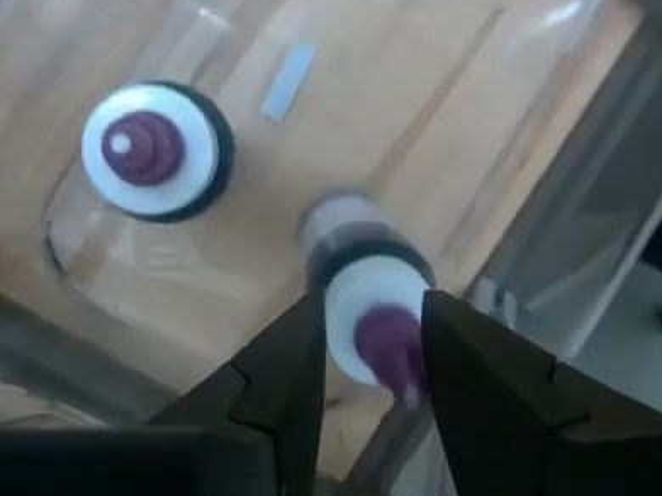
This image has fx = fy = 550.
With the gripper opened to 40 millimetres, will the purple nozzle seen at (143, 138) fit between the fingers?
yes
please estimate depth for the purple nozzle seen at (143, 138)
A rough figure will do.
111 millimetres
